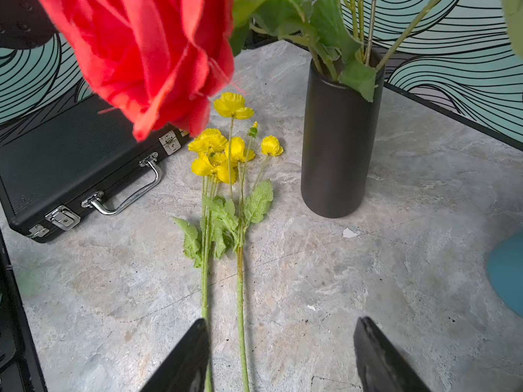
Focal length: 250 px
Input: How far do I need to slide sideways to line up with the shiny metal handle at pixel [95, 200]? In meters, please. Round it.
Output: 0.30 m to the left
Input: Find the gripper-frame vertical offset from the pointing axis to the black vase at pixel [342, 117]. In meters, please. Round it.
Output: 0.03 m up
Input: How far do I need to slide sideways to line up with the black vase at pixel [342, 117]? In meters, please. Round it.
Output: 0.06 m to the right
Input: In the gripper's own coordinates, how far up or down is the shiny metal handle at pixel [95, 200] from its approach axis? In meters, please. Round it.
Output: 0.11 m down
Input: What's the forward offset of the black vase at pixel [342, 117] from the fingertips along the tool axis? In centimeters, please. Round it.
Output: about 20 cm
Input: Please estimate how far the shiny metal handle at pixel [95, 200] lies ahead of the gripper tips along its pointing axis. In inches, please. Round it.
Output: about 12 in
